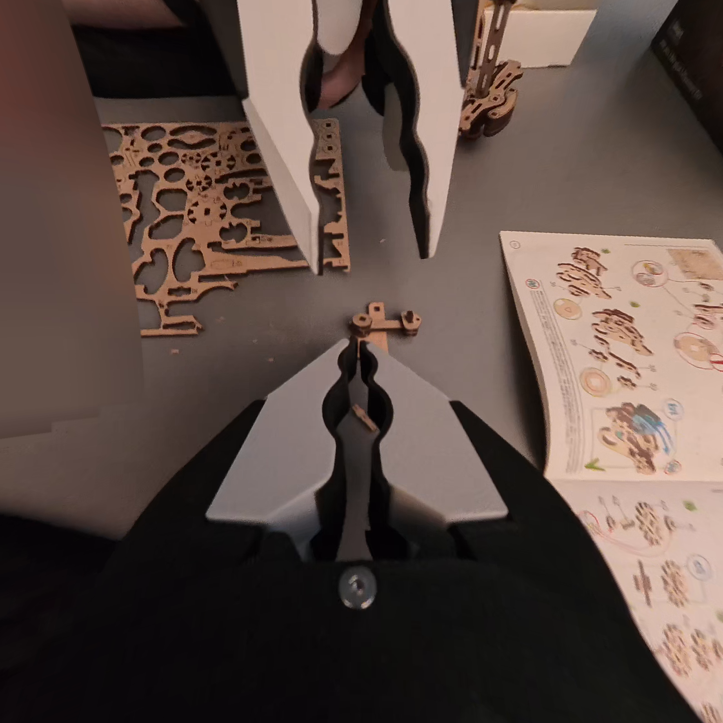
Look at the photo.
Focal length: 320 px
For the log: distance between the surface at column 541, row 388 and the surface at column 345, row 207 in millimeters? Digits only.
160
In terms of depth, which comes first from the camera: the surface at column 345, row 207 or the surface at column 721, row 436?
surface at column 721, row 436
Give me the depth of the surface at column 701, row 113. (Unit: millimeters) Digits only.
249
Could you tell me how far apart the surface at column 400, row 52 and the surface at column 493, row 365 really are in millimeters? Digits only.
141
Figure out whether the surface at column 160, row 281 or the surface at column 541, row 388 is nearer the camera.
surface at column 541, row 388
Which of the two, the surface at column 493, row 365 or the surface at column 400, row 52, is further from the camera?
surface at column 493, row 365
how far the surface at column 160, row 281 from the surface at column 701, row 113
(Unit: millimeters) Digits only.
413
